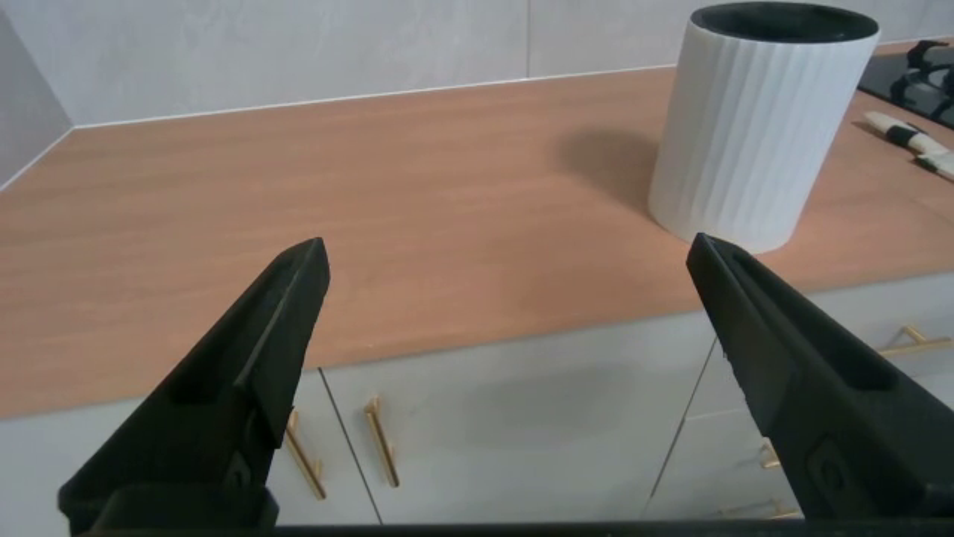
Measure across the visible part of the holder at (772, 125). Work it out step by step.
Real span ≈ 13.7 cm
Endpoints: (670, 103), (831, 138)
Span in the image = sqrt((831 - 670)^2 + (138 - 103)^2) = 165 px
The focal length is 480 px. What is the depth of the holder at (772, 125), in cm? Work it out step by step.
Distance = focal length * real span / span in the image = 480 * 13.7 / 165 = 39.9 cm
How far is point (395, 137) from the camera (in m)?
0.701
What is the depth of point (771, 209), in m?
0.433
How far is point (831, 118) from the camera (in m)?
0.382
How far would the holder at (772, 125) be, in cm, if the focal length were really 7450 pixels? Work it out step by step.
Distance = focal length * real span / span in the image = 7450 * 13.7 / 165 = 618.6 cm
